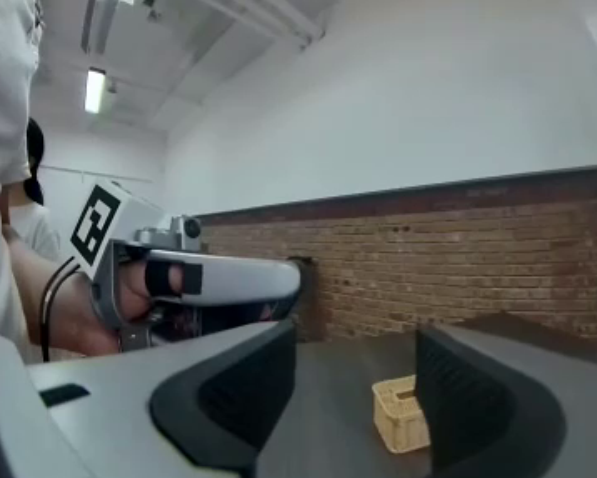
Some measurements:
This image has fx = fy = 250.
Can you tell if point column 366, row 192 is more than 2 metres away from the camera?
Nope

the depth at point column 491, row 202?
Estimated at 0.97 metres.

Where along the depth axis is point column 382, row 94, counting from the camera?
It's about 1.25 metres away.

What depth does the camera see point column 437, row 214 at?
Maybe 1.18 metres.

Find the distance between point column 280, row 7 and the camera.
1.40 metres.

